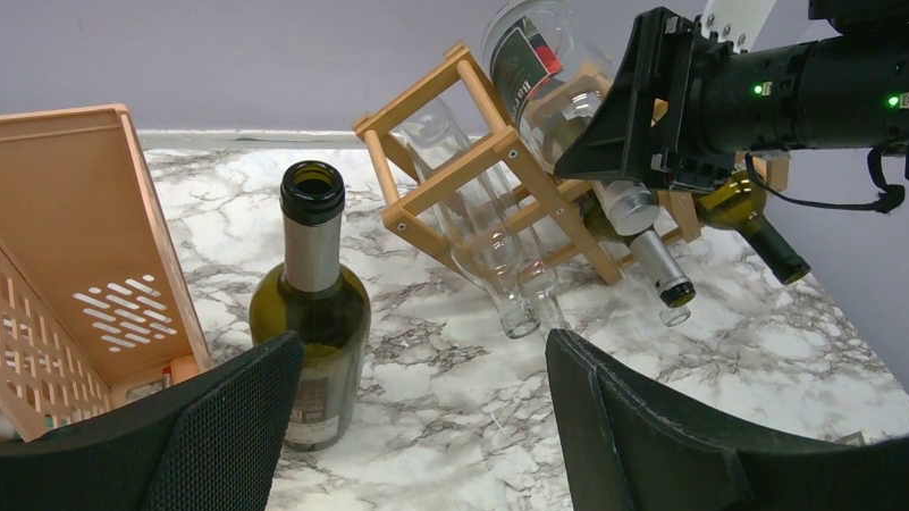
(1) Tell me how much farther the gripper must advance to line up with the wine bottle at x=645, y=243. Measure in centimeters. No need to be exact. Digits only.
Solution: 23
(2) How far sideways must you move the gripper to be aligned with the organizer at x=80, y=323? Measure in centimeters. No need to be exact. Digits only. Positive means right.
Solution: -25
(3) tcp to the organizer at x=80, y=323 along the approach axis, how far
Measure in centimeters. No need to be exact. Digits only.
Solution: 12
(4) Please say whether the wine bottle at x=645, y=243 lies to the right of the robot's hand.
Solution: Yes
